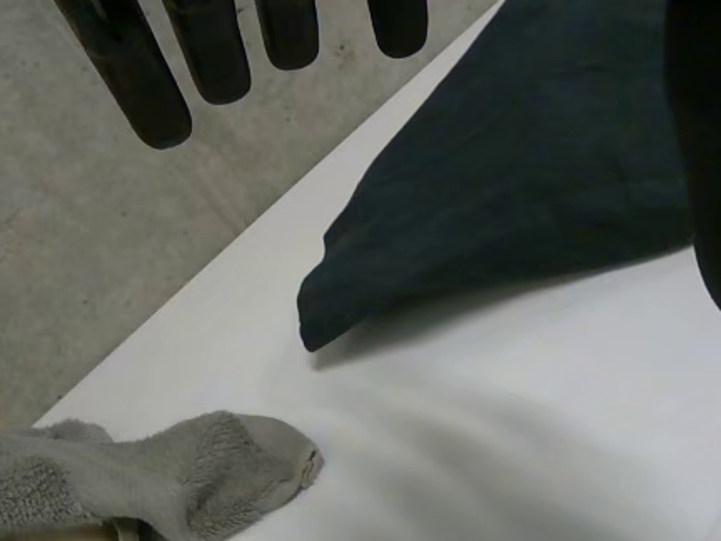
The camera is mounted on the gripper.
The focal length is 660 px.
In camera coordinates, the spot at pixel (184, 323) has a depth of 563 mm.
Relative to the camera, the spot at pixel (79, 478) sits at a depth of 281 mm.
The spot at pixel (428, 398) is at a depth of 294 mm.
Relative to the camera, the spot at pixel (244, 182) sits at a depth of 674 mm.
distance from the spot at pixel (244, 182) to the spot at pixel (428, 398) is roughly 433 mm
